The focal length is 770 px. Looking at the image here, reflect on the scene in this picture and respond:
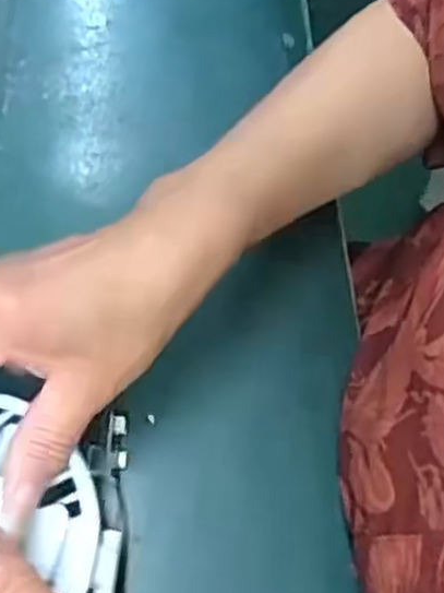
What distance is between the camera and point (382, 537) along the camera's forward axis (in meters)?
0.328

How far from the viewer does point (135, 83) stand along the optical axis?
46.6 cm

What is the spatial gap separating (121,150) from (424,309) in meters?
0.216

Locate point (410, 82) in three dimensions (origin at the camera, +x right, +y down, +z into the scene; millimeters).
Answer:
(92, -104, 372)

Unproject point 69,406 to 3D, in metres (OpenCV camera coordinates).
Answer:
(-0.059, 0.041, 0.305)

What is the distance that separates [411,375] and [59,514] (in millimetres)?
153

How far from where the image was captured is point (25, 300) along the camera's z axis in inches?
11.38

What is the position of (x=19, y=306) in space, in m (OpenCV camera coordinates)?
(-0.076, 0.003, 0.288)

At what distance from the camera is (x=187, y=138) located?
0.464 meters

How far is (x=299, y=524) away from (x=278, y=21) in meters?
0.304

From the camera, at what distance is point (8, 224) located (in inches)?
17.14

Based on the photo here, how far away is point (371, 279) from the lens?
1.622 ft

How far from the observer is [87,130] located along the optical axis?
45.4cm

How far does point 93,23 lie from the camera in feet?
1.573

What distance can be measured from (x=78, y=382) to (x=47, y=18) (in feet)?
0.928

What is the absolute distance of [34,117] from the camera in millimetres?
450

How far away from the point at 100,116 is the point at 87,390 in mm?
210
